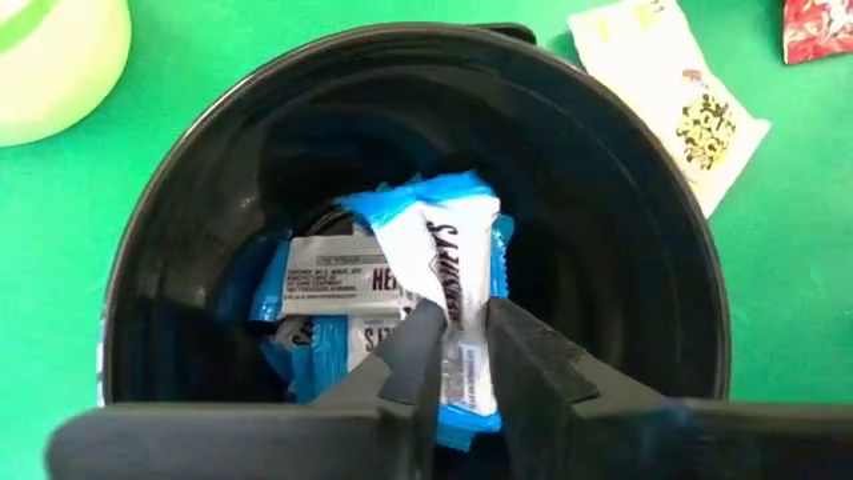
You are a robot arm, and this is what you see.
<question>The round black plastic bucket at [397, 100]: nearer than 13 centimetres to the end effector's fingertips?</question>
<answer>Yes</answer>
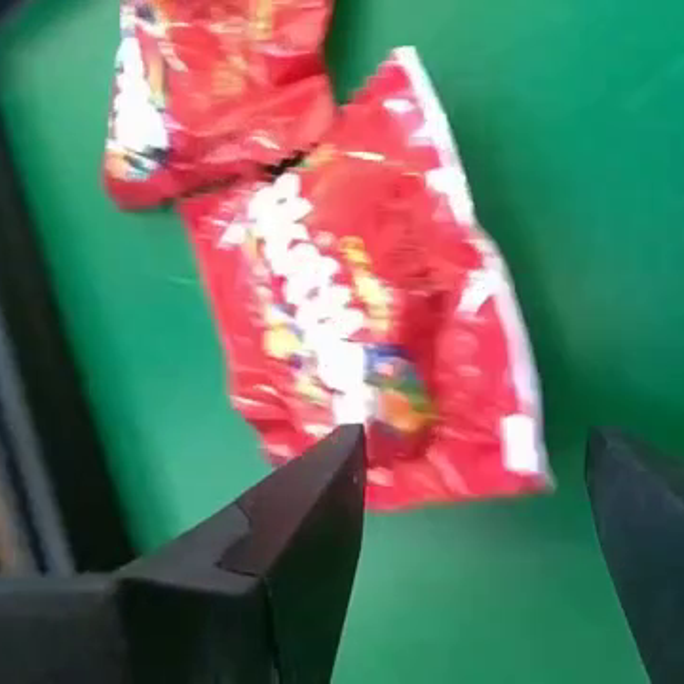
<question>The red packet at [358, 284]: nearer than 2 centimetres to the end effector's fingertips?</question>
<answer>No</answer>
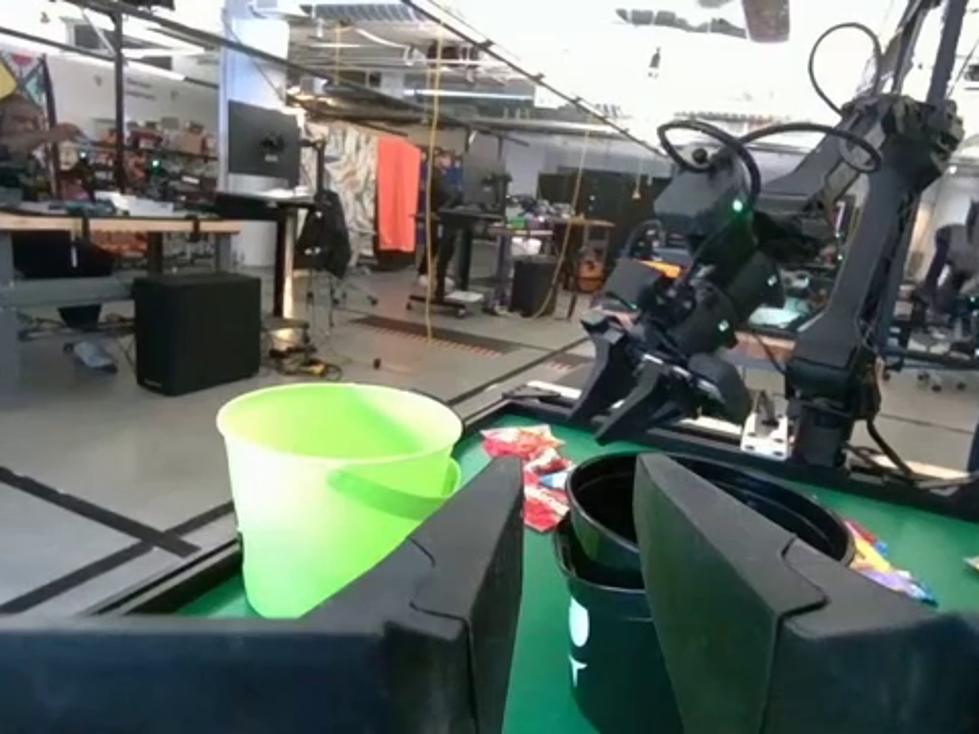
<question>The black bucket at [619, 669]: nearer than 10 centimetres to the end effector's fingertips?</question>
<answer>No</answer>
